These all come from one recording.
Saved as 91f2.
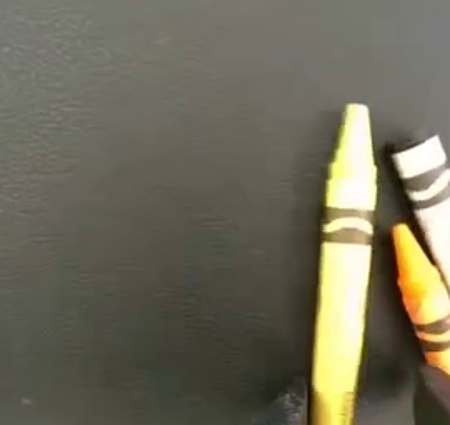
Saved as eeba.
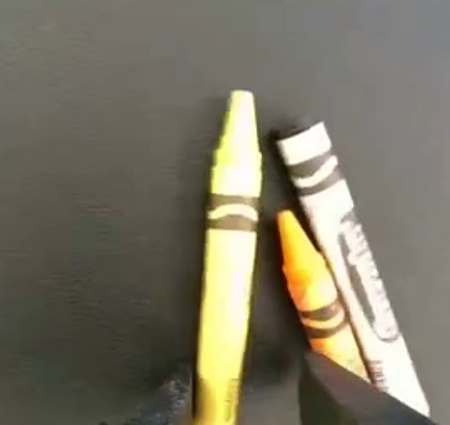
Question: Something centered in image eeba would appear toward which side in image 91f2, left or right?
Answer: Right.

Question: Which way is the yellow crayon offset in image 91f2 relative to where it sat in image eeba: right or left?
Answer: Right.

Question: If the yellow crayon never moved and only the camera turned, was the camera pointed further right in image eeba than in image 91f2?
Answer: Yes.

